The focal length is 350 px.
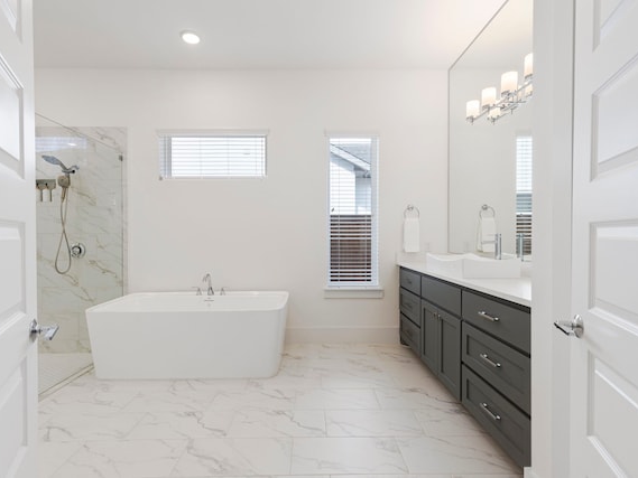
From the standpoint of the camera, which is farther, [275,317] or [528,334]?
[275,317]

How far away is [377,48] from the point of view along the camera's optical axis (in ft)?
10.1

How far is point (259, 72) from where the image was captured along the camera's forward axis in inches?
135

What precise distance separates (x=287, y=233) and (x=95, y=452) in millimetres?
2220

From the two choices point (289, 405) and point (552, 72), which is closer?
point (552, 72)

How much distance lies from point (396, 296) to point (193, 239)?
2.10m

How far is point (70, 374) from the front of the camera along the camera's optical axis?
2722 mm

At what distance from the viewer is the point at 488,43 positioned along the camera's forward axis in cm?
271

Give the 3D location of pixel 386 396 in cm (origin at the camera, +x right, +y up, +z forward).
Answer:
(45, -106, 237)

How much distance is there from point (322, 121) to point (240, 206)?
3.83ft

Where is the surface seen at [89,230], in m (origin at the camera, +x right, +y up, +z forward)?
(-2.17, 0.08, 3.27)

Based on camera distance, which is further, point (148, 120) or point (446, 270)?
point (148, 120)

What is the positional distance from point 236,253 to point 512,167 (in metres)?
2.47

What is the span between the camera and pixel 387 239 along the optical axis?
11.5ft

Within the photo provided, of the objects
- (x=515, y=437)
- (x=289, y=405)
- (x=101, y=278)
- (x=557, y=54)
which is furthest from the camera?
(x=101, y=278)

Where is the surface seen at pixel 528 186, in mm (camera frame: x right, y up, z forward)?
(1298, 327, 2200)

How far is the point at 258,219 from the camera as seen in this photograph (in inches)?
137

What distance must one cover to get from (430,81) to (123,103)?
3.01 m

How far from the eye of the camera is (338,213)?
3530mm

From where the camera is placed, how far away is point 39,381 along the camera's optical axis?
2.49 metres

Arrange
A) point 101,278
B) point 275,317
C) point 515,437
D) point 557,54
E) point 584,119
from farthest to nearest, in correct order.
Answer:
point 101,278 → point 275,317 → point 515,437 → point 557,54 → point 584,119

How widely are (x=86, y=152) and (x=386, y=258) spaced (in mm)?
3049

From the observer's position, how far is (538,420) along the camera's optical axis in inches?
54.0
